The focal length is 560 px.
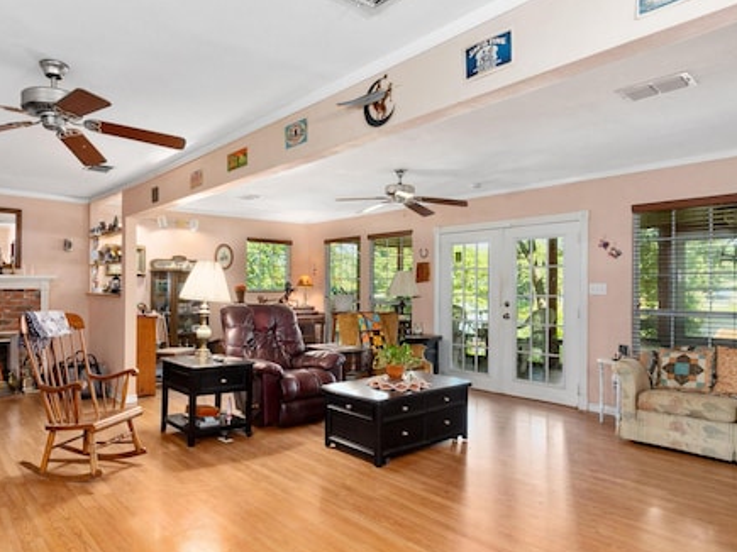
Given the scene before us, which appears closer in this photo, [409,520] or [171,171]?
[409,520]

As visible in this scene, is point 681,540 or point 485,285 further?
point 485,285

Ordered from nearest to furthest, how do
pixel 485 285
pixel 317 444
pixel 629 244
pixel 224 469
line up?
pixel 224 469
pixel 317 444
pixel 629 244
pixel 485 285

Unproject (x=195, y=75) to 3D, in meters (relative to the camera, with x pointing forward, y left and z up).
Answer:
(3.08, 0.98, 1.13)

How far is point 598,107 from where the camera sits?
3898 mm

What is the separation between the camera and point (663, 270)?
559cm

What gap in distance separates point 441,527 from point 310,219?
21.2 feet

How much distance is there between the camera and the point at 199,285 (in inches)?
172

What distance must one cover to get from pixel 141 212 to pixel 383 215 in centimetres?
360

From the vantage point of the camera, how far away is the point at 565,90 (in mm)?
3517

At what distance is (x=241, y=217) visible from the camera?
8336 millimetres

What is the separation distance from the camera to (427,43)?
8.86ft

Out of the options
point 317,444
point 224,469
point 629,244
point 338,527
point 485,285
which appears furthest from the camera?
point 485,285

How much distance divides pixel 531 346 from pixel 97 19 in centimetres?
546

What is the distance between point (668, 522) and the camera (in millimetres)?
3135

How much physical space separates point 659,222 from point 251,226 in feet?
17.7

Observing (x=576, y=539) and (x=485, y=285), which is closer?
(x=576, y=539)

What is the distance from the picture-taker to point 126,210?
5.70 meters

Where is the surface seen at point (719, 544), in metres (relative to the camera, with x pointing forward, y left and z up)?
(2.89, -1.71, -1.33)

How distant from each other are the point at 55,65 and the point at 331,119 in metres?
1.51

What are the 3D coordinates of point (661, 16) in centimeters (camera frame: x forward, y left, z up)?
(196, -94, 84)

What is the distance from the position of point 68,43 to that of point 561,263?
5.20 m

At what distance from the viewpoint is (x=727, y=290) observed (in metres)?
5.21
